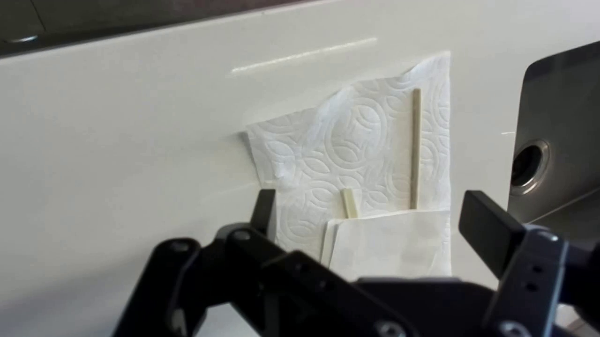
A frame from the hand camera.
(1) Roughly how far is the towel seen at column 347, row 145 from the point at column 318, row 177 in the actual scene (centimeters)? Leave out the unit.
Solution: 3.4
(2) Give the 3D distance separating the folded napkin seen at column 389, row 243 and the point at column 200, row 56. Answer in centimeters. Leave out the unit.
Solution: 22.7
(3) need distance the point at column 298, row 35 to the point at column 341, row 188
Answer in centimeters. Leave out the unit.
Solution: 12.3
(4) How far is the folded napkin seen at column 389, row 243 from where the picture was taken (centimeters)? Leave out the unit.
Solution: 32.0
(5) between the towel seen at column 347, row 145 and the point at column 298, row 35 which is further from camera
Solution: towel seen at column 347, row 145
(6) Taking depth into account, what's the distance between the point at column 194, row 170 and the point at column 311, row 206 (centimeters)? Leave out the unit.
Solution: 9.5
(7) Of the point at column 311, row 206 and the point at column 194, row 170, is the latter farther from the camera?
Solution: no
